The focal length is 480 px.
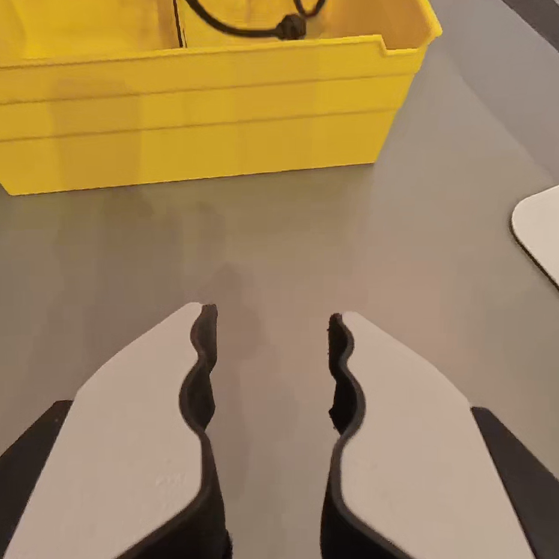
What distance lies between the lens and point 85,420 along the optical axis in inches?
3.27

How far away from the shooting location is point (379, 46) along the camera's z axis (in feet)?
0.987

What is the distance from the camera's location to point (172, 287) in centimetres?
31.3

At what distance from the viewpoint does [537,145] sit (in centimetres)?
40.6

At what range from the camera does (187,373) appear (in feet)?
0.317

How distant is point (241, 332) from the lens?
29.6 centimetres

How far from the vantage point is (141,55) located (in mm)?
278

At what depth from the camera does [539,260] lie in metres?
0.336

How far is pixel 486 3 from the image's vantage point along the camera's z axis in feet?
1.697
